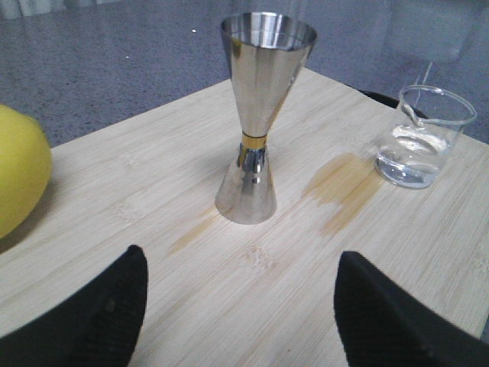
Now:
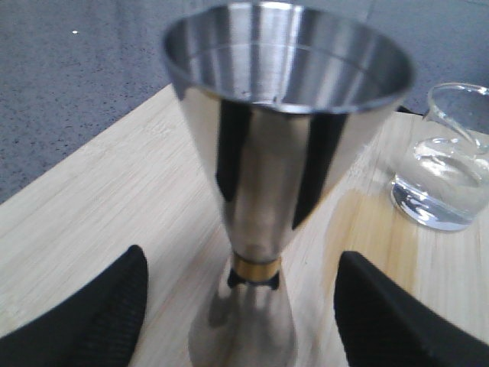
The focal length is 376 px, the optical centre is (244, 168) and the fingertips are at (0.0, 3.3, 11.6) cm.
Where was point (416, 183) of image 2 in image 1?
[392, 153]
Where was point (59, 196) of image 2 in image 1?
[164, 119]
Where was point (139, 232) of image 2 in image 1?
[204, 144]
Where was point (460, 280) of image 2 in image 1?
[397, 212]
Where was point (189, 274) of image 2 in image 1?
[225, 169]
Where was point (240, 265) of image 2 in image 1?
[245, 139]
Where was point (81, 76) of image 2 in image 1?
[191, 60]
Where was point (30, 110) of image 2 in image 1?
[156, 75]
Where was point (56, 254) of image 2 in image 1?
[158, 144]
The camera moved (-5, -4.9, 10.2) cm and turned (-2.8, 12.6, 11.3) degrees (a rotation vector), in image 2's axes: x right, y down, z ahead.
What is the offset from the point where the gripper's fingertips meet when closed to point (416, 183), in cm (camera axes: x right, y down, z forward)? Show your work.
Same point in image 1: (392, 153)
Lens distortion: small
Corrected for the turn = (392, 153) rotated by (2.8, -12.6, -11.3) degrees = (297, 117)
Disparity in x = 297 - 416 = -119 px
Pixels from centre = 297 - 244 = 53 px
Depth = (focal length · move right - pixels from centre · move ahead) / disparity = (376 · (-5) - 53 · 10.2) / (-119) = (-1880 - 540.6) / (-119) = -2420.6 / (-119) = 20.3 cm
Right of the camera = (x - centre x) · depth / focal length = (416 - 244) · 20.3 / 376 = 9.3 cm
Down from the camera = (y - centre y) · depth / focal length = (183 - 168) · 20.3 / 376 = 0.8 cm
From the fingertips = (right, down, depth) - fingertips = (9.3, 0.8, 20.3) - (0.0, 3.3, 11.6) = (9.3, -2.5, 8.7) cm
Between the fingers? no
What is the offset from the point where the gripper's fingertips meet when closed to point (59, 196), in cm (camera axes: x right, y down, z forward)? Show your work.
Same point in image 1: (164, 119)
Lens distortion: small
Corrected for the turn = (164, 119) rotated by (2.8, -12.6, -11.3) degrees = (60, 122)
Disparity in y = 122 - 196 = -74 px
Pixels from centre = 122 - 168 = -46 px
Depth = (focal length · move down - pixels from centre · move ahead) / disparity = (376 · (-4.9) - (-46) · 10.2) / (-74) = (-1842.4 - (-469.2)) / (-74) = -1373.2 / (-74) = 18.6 cm
Right of the camera = (x - centre x) · depth / focal length = (59 - 244) · 18.6 / 376 = -9.2 cm
Down from the camera = (y - centre y) · depth / focal length = (196 - 168) · 18.6 / 376 = 1.4 cm
From the fingertips = (right, down, depth) - fingertips = (-9.2, 1.4, 18.6) - (0.0, 3.3, 11.6) = (-9.2, -1.9, 7.0) cm
Between the fingers? no
